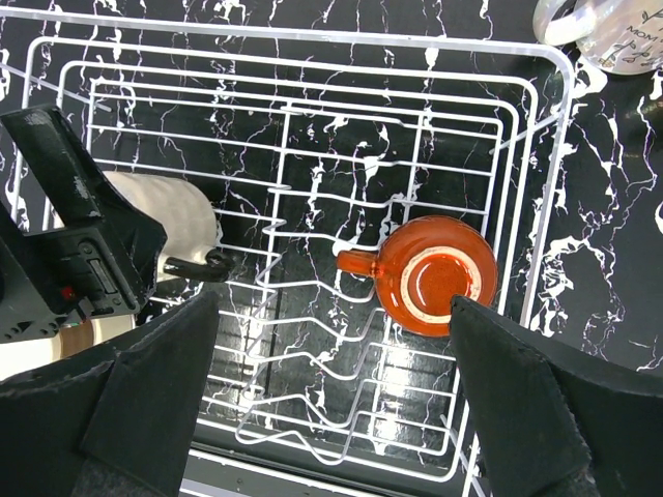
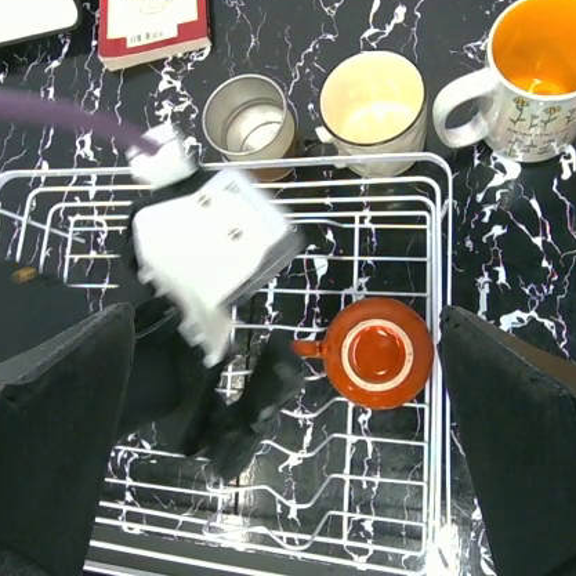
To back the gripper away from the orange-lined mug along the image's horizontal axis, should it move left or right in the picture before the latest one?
Left.
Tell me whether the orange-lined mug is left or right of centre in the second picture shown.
Right.
